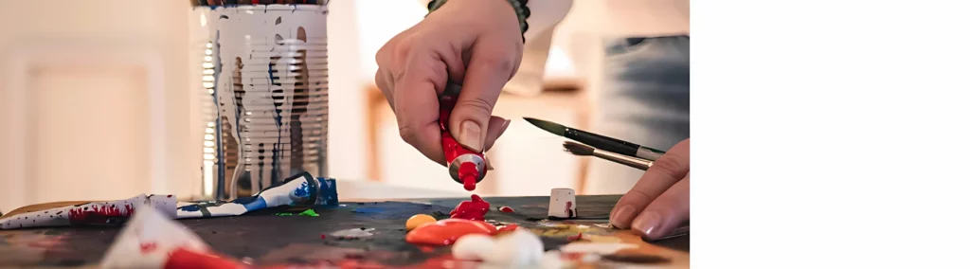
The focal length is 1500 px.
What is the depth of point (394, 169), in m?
1.037
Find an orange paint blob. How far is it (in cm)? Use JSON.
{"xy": [448, 231], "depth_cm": 84.7}
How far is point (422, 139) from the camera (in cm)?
99.3
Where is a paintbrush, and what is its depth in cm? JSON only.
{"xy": [598, 140], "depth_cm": 105.9}
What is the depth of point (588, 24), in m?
1.064
